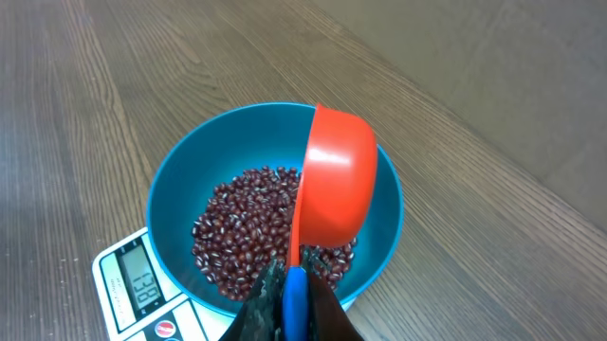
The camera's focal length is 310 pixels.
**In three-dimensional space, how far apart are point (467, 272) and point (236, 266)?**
Measured point to point, point (467, 272) and point (236, 266) are 209 mm apart.

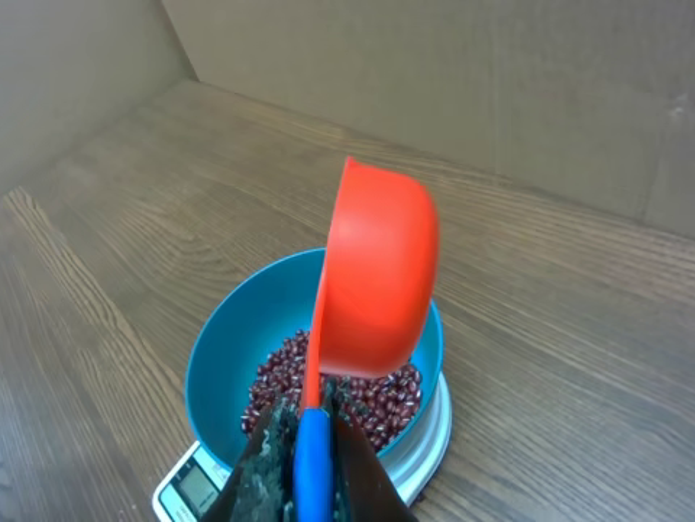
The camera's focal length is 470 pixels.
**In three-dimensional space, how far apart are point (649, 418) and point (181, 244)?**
Measured point to point, point (649, 418) and point (181, 244) are 499 mm apart.

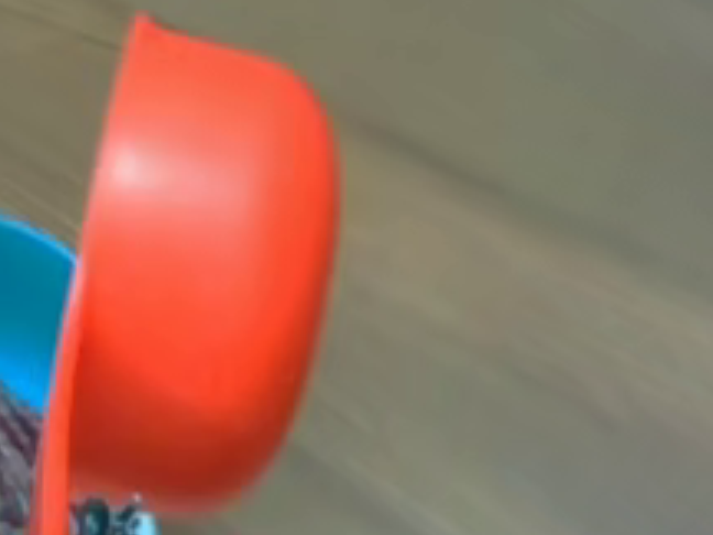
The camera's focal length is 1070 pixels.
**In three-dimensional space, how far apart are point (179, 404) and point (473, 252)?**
Measured point to point, point (179, 404) and point (473, 252) are 369 mm apart.

